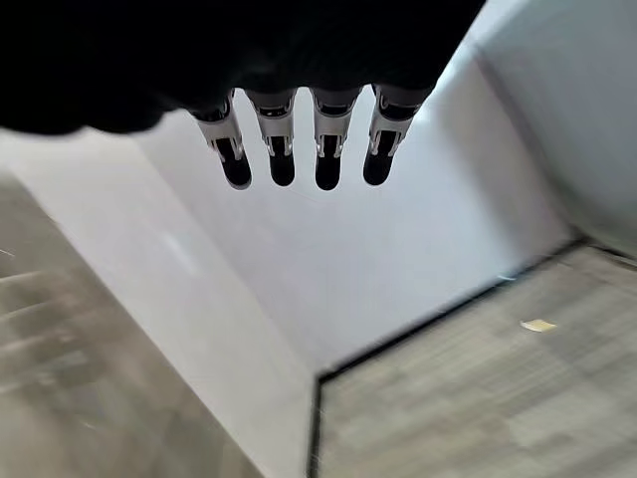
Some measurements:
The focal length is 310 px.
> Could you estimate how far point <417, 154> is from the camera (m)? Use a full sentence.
Along the camera's viewing axis, point <417, 154> is 1.079 metres out.
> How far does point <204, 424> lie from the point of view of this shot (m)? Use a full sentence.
In camera coordinates, point <204, 424> has a depth of 0.716 metres.
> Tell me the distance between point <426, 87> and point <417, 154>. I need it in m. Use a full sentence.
Point <417, 154> lies at a distance from point <426, 87> of about 1.108 metres.
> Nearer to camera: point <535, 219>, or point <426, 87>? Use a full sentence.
Comparing point <535, 219> and point <426, 87>, the smaller distance from the camera belongs to point <426, 87>.
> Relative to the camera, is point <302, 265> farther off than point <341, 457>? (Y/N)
Y
